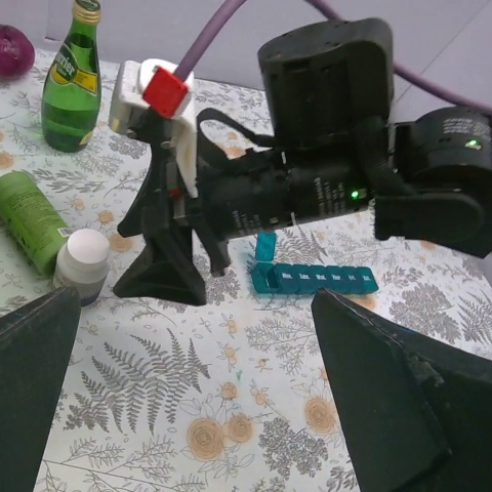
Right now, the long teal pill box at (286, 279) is 393 mm from the gripper tips.
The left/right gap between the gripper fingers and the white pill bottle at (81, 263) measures 105 mm left.
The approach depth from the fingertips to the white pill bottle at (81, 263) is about 136 mm.
